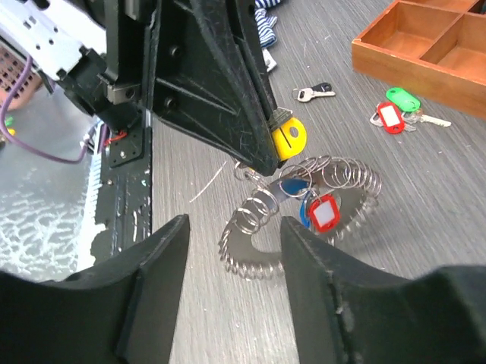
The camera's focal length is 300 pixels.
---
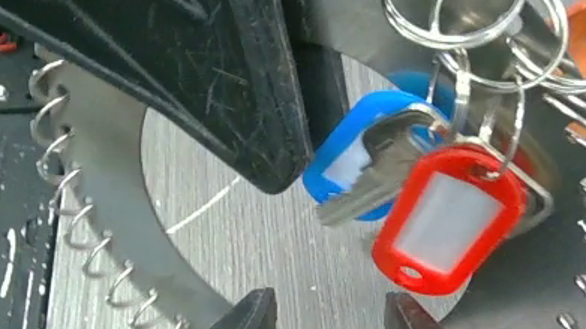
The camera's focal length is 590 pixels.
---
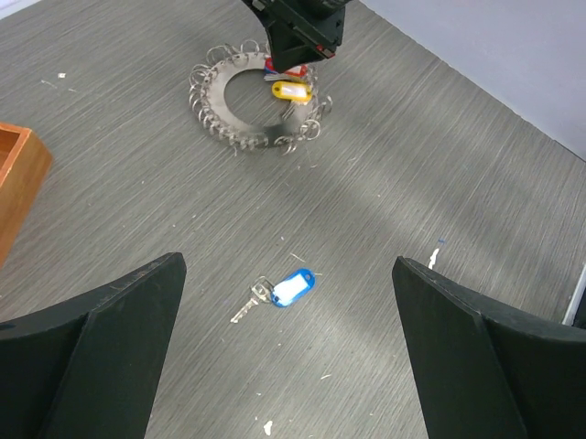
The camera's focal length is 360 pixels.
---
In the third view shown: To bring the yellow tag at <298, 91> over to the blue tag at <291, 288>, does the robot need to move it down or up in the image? down
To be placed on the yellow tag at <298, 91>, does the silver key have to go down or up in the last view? up
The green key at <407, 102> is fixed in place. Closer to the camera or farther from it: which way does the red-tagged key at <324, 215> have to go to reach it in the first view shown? farther
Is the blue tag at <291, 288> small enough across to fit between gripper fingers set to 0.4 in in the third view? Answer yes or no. no
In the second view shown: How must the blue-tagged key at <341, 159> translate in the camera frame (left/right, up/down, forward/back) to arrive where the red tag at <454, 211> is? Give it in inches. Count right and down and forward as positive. (0.8, 0.4, -0.5)
